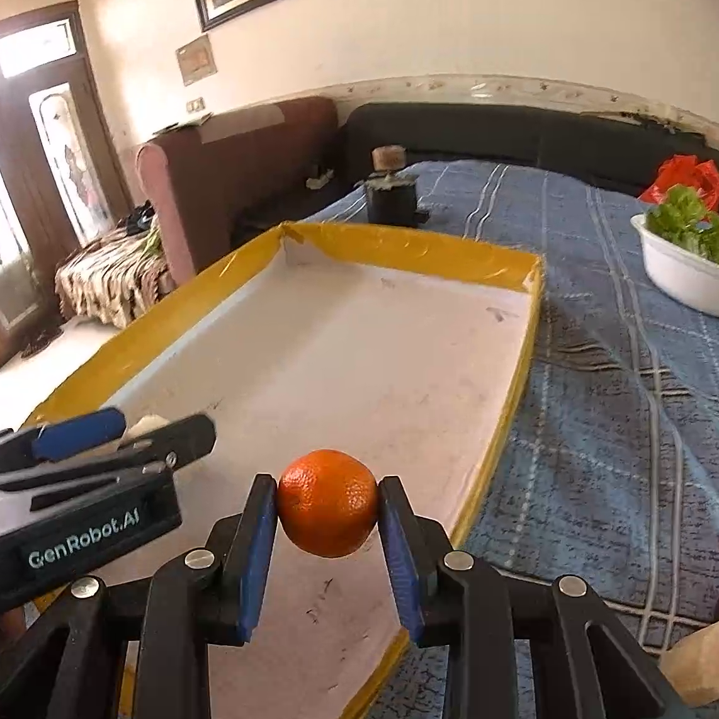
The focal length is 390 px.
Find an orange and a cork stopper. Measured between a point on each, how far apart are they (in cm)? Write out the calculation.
Orange: pixel (326, 497), depth ≈ 10.6 cm
Cork stopper: pixel (389, 159), depth ≈ 35.4 cm
Offset in the image plane ≈ 27.9 cm
Depth offset = 35.4 - 10.6 = 24.8 cm
Total distance = √(offset in the image plane² + depth offset²) = √(27.9² + 24.8²) = 37.3 cm
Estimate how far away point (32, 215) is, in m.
2.008
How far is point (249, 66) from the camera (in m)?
1.548
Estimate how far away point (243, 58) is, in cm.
152.6
